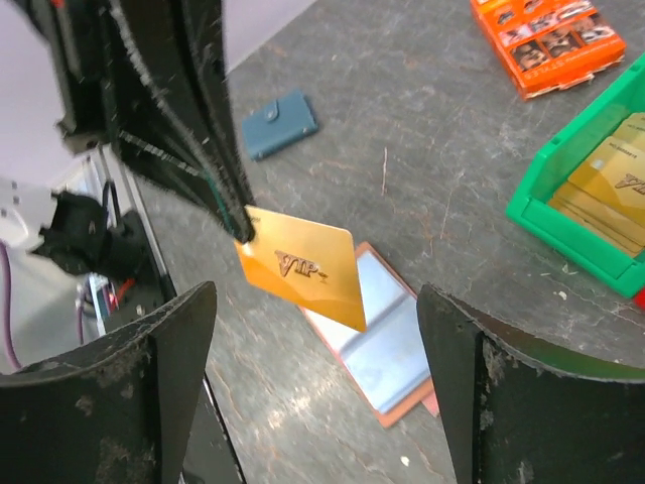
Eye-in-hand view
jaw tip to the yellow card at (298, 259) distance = 3.8 centimeters
